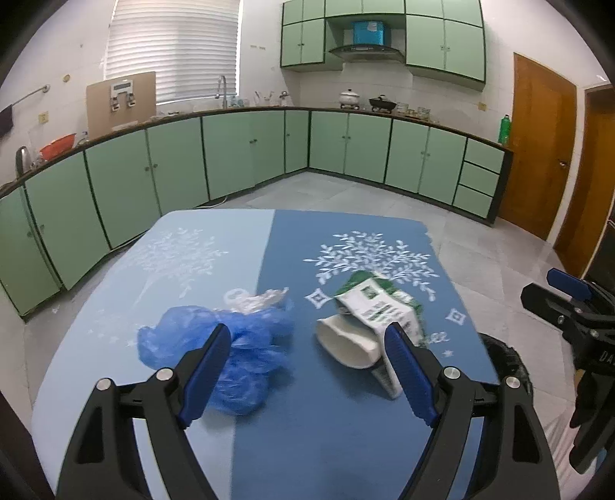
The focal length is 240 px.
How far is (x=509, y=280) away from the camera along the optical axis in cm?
110.6

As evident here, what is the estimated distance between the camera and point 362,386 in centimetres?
19.9

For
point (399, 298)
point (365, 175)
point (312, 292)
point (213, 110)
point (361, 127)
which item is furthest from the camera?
point (365, 175)

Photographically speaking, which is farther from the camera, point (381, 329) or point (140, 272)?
point (140, 272)

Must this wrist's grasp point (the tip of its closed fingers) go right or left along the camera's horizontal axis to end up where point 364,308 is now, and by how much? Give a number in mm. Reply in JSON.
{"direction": "right", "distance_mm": 52}

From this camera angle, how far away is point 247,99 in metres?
2.050

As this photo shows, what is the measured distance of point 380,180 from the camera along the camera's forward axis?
220.5 centimetres

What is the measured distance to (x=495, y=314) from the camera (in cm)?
89.0

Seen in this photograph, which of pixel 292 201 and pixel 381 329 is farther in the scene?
pixel 292 201

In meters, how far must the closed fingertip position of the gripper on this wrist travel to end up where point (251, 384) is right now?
0.083

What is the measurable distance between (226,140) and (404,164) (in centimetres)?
159.3

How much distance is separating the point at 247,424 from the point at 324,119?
8.616 feet

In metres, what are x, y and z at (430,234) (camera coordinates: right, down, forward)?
(0.882, -0.202, 1.520)

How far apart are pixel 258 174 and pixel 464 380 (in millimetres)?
2201

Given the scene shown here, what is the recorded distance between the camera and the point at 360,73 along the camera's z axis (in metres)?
2.077

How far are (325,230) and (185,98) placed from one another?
6.921 feet

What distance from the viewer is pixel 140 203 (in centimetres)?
121.8

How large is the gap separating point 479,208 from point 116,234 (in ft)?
9.478

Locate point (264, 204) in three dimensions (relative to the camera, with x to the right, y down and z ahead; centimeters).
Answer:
(-34.0, -45.7, 180.6)

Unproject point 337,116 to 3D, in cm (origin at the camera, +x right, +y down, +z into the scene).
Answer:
(31.0, -150.6, 208.8)

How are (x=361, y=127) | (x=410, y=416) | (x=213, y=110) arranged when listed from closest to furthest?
(x=410, y=416), (x=213, y=110), (x=361, y=127)

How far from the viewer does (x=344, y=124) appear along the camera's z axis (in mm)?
2093

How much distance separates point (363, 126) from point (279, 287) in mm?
2248

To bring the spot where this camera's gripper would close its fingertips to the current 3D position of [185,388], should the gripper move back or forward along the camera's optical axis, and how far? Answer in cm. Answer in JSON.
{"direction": "back", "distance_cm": 6.6}

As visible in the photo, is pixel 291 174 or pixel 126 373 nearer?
pixel 126 373

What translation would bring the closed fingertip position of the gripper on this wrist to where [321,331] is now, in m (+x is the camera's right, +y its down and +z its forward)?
(0.014, 0.037, 0.106)

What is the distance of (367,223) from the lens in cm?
47.0
